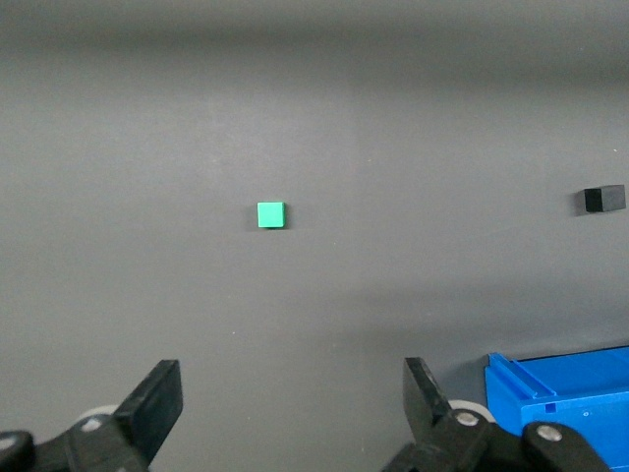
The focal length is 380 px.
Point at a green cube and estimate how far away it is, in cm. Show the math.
Pixel: (269, 210)
Opposite edges: (257, 214), (284, 214)
Apparent size = 284 - 257 = 27 px
True size ≈ 3.8 cm
Depth = focal length · true size / apparent size = 380 · 3.8 / 27 = 53.5 cm
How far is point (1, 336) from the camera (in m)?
0.596
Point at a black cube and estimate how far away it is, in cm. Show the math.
Pixel: (607, 197)
Opposite edges: (603, 185), (606, 211)
Apparent size = √((606 - 603)² + (211 - 185)²) = 26 px
True size ≈ 3.7 cm
Depth = focal length · true size / apparent size = 380 · 3.7 / 26 = 54.1 cm
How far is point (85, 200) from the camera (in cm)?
57.2
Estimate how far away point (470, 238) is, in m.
0.582
